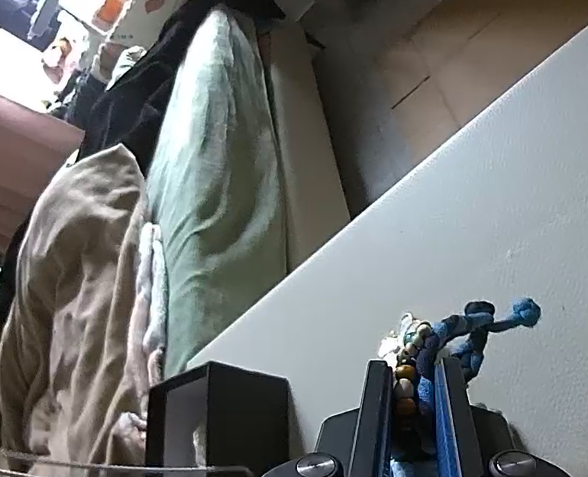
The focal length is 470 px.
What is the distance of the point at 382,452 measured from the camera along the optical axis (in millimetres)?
80

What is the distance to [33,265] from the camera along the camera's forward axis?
27.53 inches

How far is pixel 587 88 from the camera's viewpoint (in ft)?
0.609

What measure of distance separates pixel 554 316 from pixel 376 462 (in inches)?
5.10

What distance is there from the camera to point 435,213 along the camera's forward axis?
24.5 cm

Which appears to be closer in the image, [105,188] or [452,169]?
[452,169]

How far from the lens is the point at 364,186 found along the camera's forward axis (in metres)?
1.052

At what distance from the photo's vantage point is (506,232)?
20.2 cm

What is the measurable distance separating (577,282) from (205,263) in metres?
0.459

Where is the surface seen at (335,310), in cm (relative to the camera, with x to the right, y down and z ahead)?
(2.5, 4.4, 28.7)

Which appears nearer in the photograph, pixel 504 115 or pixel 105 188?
pixel 504 115

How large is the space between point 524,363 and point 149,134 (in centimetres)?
91.3

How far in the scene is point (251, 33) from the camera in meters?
1.096

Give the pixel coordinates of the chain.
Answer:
(20, 456)

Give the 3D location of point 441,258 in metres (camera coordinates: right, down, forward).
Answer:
(0.075, 0.010, 0.232)

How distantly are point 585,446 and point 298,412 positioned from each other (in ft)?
0.594

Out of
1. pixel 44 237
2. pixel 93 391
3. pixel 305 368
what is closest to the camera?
pixel 305 368

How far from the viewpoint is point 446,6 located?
1.060m

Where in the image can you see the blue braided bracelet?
(478, 330)
